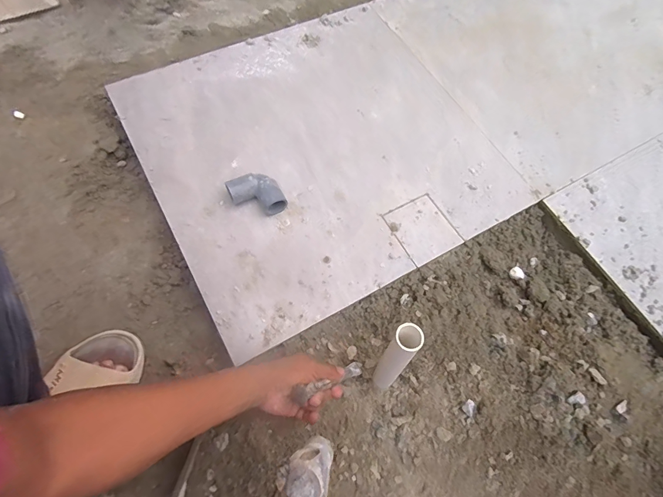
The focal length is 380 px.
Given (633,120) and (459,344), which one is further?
(633,120)

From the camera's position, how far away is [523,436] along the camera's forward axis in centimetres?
53.7

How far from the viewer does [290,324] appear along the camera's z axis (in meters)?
0.571

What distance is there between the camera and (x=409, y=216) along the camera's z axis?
0.662 metres

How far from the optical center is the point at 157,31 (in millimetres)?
850

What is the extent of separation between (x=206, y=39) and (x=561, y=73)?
0.791 metres

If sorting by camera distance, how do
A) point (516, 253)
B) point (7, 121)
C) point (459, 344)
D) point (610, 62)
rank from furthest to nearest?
point (610, 62)
point (7, 121)
point (516, 253)
point (459, 344)

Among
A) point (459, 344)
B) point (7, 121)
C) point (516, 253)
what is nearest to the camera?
point (459, 344)

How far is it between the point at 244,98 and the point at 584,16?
2.695ft

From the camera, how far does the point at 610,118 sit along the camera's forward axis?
781mm

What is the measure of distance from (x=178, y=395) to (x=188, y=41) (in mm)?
806

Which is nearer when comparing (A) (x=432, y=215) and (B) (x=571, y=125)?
(A) (x=432, y=215)

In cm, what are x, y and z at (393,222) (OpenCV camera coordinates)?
(10.6, -4.4, 65.5)

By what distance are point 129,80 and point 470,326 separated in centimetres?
76.3

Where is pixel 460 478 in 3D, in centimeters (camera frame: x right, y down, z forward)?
(18.6, 33.1, 55.3)

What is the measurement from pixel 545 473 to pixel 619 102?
73.7cm

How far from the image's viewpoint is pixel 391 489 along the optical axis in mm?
541

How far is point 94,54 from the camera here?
82.8 cm

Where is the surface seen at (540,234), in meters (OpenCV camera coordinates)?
(0.375, -0.026, 0.691)

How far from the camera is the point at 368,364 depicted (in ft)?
1.942

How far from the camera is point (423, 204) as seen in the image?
672 millimetres

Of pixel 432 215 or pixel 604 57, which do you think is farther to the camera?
pixel 604 57

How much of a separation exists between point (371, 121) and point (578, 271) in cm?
45.1
